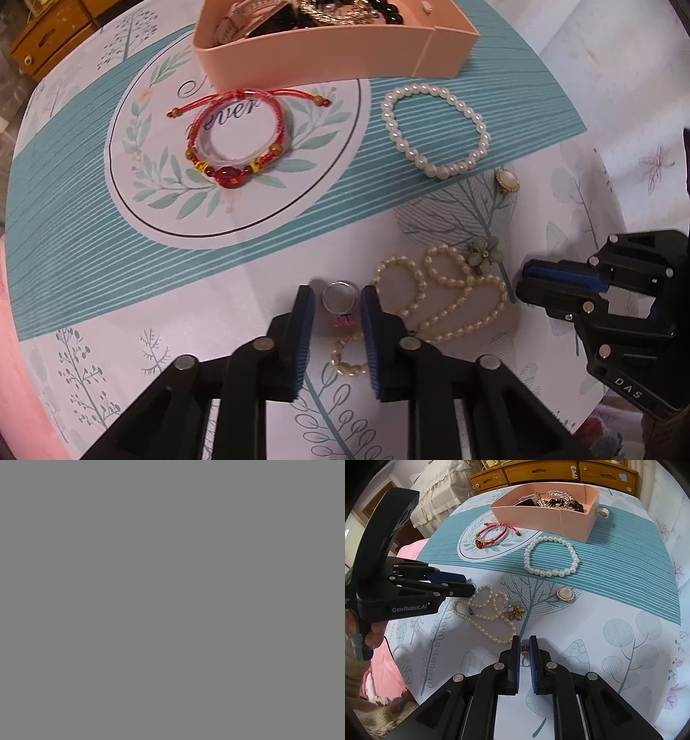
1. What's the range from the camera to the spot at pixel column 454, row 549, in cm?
24.3 cm
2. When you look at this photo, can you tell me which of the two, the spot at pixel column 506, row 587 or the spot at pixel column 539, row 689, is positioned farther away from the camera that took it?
The spot at pixel column 506, row 587
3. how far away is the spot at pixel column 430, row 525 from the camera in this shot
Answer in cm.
124.0 cm
